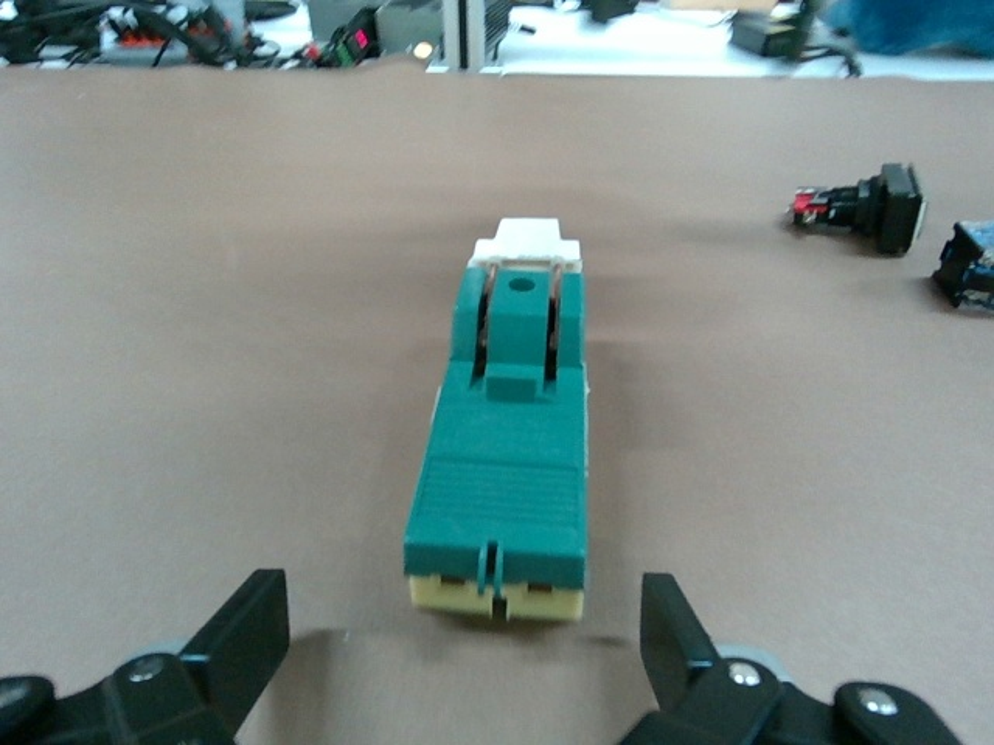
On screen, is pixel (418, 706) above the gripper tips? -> no
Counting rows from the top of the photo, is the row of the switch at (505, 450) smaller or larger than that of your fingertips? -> smaller
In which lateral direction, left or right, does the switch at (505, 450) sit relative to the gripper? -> right
